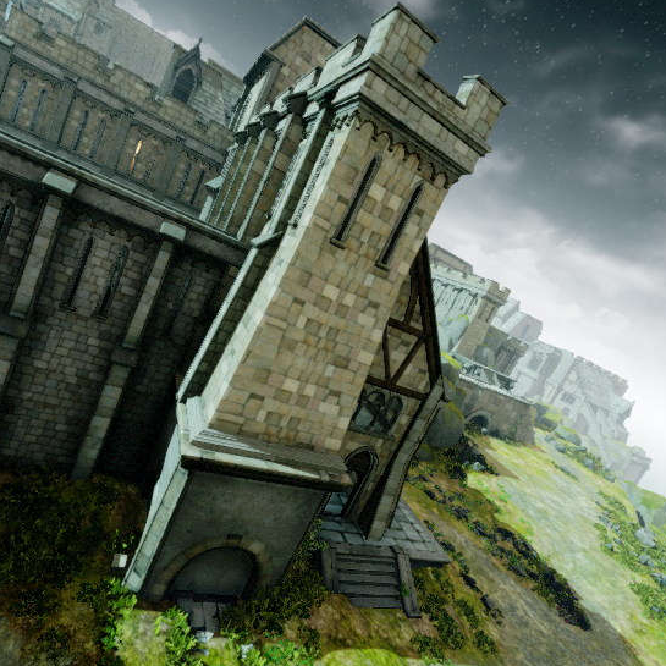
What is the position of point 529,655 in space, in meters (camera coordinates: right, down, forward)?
(8.17, 13.46, 17.06)

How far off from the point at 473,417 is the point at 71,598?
149ft

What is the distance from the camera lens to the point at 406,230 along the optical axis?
11295 mm

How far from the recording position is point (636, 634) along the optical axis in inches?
879

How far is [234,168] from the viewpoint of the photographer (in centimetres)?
2199

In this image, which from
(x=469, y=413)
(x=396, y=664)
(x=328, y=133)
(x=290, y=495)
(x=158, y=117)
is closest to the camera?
(x=328, y=133)

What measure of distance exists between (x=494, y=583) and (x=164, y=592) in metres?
16.9

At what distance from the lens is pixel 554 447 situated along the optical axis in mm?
54757

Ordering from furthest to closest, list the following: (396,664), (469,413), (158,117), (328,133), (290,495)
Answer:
(469,413) > (158,117) > (396,664) > (290,495) > (328,133)

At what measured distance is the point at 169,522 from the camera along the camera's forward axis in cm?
1031

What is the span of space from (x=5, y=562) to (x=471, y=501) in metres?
26.9

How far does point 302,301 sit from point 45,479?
10.5 m

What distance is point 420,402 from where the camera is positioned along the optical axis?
55.3ft

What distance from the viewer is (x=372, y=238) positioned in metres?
11.0

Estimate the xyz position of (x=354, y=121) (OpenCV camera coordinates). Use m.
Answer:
(0.53, -5.27, 9.70)

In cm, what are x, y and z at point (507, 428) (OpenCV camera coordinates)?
(2082, 1138, 4830)

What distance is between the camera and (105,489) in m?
12.9

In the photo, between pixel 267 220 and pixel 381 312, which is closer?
pixel 381 312

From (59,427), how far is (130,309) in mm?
4801

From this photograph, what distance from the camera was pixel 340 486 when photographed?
12.2 metres

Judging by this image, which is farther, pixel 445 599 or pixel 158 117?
pixel 158 117

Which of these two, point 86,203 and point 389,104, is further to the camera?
point 86,203

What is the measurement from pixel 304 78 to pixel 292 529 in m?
15.9
